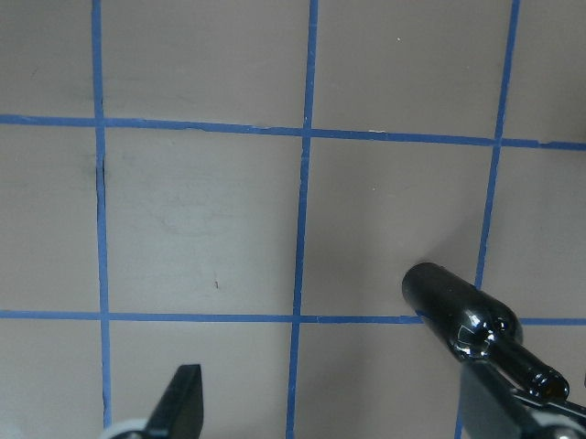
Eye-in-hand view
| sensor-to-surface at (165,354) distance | 21.6 inches |
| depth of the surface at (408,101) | 20.4 inches |
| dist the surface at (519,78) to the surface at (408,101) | 5.6 inches |
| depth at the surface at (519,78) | 20.6 inches |
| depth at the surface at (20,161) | 19.4 inches |
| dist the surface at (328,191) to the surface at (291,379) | 10.1 inches |
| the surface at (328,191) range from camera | 20.8 inches |
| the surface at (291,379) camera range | 22.4 inches |
